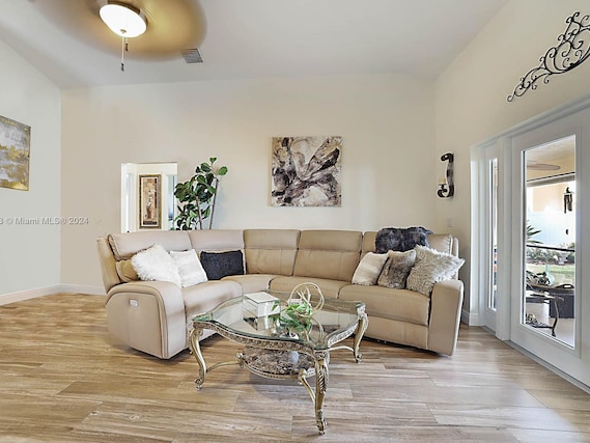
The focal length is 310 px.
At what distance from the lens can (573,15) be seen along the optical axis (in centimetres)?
222

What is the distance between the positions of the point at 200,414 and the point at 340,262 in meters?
2.29

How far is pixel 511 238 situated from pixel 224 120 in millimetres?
3849

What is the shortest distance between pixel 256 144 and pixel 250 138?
13 centimetres

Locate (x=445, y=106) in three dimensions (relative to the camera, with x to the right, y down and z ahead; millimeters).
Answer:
(1935, -1485, 4095)

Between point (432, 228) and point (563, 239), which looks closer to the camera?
point (563, 239)

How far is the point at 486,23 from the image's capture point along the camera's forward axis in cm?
320

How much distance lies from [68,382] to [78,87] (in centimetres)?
457

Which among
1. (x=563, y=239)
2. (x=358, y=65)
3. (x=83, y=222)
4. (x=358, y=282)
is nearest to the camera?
(x=563, y=239)

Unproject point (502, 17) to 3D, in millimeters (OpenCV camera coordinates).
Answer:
(1926, -1901, 2968)

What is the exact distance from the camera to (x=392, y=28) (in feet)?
11.0

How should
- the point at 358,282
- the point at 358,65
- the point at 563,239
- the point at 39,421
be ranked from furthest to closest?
the point at 358,65
the point at 358,282
the point at 563,239
the point at 39,421

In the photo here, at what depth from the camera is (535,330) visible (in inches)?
107

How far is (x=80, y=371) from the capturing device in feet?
7.58

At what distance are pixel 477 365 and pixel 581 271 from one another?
1.01 meters

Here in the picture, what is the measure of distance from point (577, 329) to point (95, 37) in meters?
5.55

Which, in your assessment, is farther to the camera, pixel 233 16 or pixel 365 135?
pixel 365 135

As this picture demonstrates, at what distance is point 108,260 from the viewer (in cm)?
283

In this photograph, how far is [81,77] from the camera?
4579mm

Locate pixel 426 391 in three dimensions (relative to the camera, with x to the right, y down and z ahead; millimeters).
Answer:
(882, 1144, 2129)

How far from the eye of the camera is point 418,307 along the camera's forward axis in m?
2.76

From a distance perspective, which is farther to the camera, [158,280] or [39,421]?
[158,280]

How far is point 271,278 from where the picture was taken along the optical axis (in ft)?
11.8
